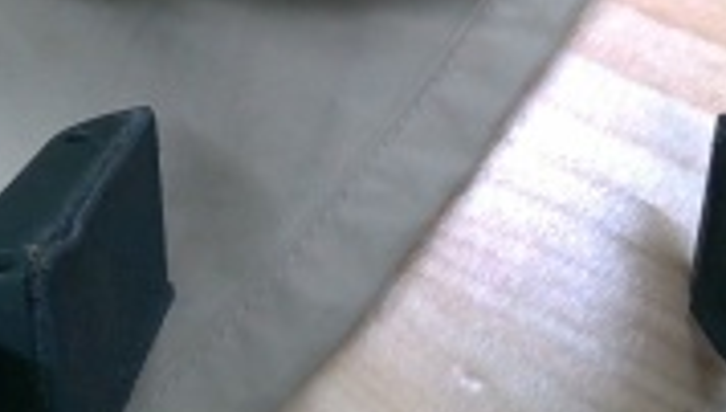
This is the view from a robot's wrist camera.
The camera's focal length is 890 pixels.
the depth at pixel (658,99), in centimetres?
Around 11.6 centimetres
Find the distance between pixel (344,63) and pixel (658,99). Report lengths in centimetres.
Around 4.3 centimetres
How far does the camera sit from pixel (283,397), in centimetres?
Around 9.4 centimetres
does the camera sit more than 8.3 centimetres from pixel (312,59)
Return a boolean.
True
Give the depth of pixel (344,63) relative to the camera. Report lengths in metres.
Around 0.105 metres
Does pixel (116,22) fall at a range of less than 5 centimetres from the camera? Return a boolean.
False
